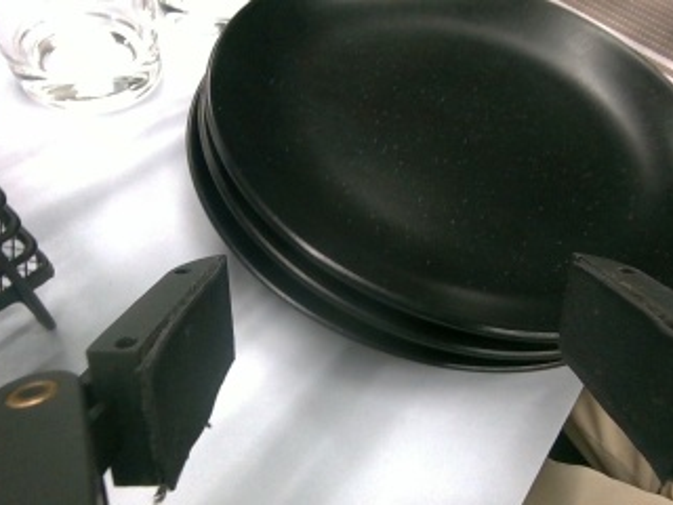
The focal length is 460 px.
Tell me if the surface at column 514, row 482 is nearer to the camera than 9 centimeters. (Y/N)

N.

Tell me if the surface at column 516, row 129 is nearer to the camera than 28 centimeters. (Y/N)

Y.

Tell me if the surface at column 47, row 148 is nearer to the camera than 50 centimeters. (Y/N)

Y.

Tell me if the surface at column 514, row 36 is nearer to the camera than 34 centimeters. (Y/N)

Y.

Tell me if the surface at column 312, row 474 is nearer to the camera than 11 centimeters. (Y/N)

N.

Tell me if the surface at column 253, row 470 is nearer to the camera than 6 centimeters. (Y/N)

N.

